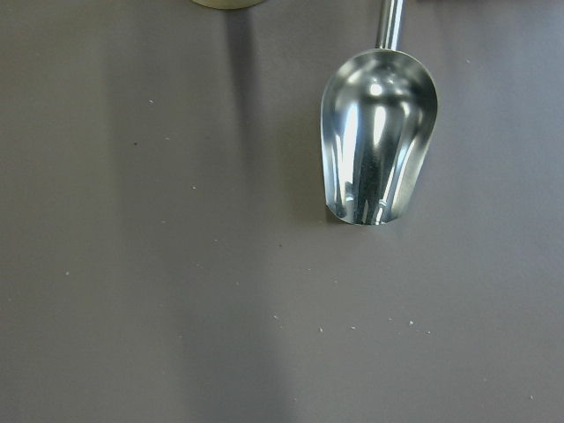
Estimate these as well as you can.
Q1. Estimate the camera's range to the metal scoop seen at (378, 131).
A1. 14.0 inches.

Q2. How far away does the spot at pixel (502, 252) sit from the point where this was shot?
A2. 14.4 inches.

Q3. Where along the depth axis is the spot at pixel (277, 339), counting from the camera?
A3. 14.6 inches.

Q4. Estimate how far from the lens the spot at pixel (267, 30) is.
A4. 15.3 inches.

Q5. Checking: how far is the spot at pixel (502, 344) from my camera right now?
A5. 14.2 inches.

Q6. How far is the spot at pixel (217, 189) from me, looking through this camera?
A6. 15.0 inches.

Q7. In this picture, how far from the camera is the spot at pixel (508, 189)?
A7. 14.5 inches.

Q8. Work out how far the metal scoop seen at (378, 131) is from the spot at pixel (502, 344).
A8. 8.6 inches.

